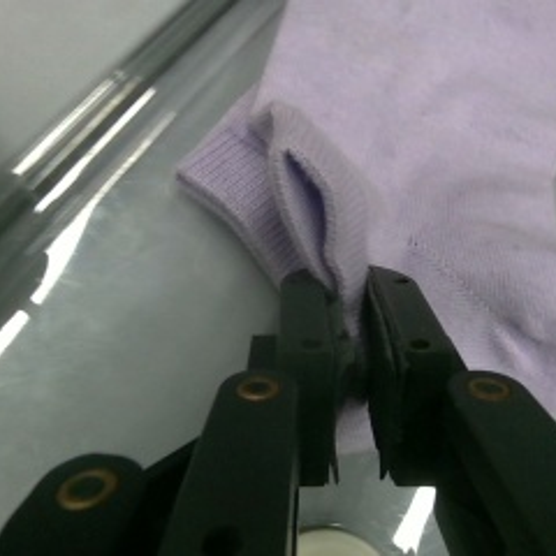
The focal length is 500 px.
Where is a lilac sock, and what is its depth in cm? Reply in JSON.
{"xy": [381, 161], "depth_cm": 10.7}
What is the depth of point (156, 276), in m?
0.108
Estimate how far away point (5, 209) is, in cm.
10.1
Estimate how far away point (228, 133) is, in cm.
10.0
